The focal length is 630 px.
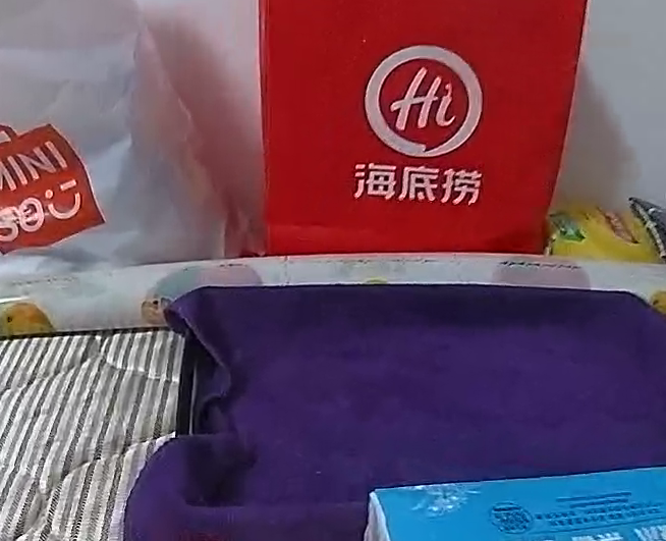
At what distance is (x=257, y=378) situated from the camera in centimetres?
37.2

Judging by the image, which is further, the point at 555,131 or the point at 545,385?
the point at 555,131

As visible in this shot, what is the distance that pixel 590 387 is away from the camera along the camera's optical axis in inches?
14.95

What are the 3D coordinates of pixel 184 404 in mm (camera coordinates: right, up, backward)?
(-75, -66, -305)

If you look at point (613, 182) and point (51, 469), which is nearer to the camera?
point (51, 469)

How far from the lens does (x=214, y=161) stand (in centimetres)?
53.6

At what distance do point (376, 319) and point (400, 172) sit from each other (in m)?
0.12

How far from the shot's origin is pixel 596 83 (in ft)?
1.82

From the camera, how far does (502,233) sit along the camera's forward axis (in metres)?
0.49

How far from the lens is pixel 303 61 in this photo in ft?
1.39

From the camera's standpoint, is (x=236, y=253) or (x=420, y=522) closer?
(x=420, y=522)

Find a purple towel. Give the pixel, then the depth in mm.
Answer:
(425,395), 364 mm

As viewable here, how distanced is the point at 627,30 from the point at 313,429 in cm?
48.4

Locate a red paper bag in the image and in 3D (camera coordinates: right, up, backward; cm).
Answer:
(414,100), at (5.9, 12.5, -44.2)

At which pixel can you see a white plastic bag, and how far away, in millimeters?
[7,110], 360 millimeters

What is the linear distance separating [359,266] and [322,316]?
0.156 ft

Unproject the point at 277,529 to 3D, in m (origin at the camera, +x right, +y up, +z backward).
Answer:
(-0.022, -0.101, -0.229)

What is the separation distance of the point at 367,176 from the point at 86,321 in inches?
8.94

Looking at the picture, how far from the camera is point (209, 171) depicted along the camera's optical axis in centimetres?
47.9

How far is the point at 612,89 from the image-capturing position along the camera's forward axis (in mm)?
556
